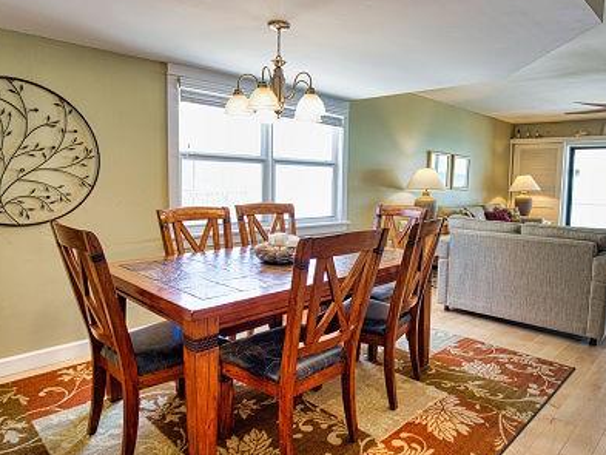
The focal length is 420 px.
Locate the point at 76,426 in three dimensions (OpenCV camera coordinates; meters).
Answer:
(-1.09, 0.96, 2.25)

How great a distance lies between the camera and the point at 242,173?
12.9 feet

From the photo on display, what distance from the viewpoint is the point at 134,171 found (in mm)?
3282

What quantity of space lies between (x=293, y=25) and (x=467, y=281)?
2.55 meters

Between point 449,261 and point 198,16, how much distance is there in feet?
9.17

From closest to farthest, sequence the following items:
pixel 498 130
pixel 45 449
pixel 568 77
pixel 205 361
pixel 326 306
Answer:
pixel 205 361 → pixel 45 449 → pixel 326 306 → pixel 568 77 → pixel 498 130

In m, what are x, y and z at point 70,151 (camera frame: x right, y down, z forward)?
(-1.52, -0.51, 2.99)

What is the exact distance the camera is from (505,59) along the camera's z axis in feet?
9.42

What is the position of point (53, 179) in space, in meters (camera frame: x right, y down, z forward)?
(-1.60, -0.32, 2.95)

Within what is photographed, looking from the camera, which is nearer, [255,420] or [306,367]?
[306,367]

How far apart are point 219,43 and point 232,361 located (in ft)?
6.70

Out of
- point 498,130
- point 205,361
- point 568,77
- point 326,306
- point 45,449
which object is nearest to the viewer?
point 205,361

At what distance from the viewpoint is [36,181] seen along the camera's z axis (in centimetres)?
290

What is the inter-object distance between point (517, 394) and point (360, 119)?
327cm

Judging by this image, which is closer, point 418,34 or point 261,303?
point 261,303

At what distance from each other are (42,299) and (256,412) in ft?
5.61

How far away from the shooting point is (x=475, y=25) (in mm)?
2256

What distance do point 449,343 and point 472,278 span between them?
2.45 ft

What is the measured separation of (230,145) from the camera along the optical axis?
3.82 meters

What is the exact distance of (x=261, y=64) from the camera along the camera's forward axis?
3280 millimetres

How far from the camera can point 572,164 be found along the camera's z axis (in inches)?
269

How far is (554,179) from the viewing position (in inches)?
271
